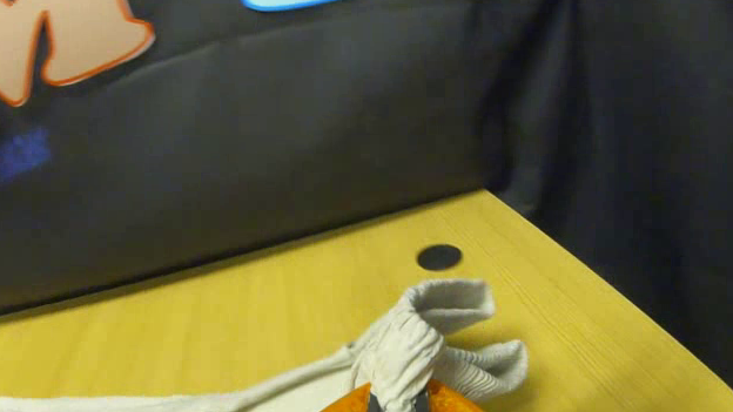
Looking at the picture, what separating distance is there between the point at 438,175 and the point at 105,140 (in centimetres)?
49.2

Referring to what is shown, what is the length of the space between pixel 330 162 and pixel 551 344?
37.4 centimetres

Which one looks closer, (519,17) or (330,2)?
(330,2)

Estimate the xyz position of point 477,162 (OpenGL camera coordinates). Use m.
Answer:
(0.183, 0.084, -0.601)

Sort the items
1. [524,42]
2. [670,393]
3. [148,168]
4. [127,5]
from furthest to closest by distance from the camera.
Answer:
1. [524,42]
2. [148,168]
3. [127,5]
4. [670,393]

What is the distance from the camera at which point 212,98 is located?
1.386 feet

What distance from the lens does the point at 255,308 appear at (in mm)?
380

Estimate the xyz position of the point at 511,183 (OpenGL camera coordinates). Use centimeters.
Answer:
(26.6, 4.9, -65.3)

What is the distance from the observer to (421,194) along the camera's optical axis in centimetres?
57.7

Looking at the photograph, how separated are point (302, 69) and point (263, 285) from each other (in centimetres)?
30.3

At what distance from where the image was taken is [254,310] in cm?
37.6

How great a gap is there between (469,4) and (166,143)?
484mm

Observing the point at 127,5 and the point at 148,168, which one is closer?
the point at 127,5

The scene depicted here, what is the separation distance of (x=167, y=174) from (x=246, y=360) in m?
0.294

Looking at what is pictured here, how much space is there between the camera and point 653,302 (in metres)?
0.575

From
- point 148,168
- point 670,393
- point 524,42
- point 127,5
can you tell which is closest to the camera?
point 670,393

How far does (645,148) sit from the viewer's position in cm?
54.4

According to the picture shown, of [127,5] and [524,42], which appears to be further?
[524,42]

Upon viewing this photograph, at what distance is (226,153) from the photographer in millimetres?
460

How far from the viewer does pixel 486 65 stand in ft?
1.751

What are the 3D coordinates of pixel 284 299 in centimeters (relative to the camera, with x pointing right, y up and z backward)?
(-9.0, -11.4, -38.9)

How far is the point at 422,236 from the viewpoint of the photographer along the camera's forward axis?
0.475m

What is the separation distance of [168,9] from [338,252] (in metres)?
0.412
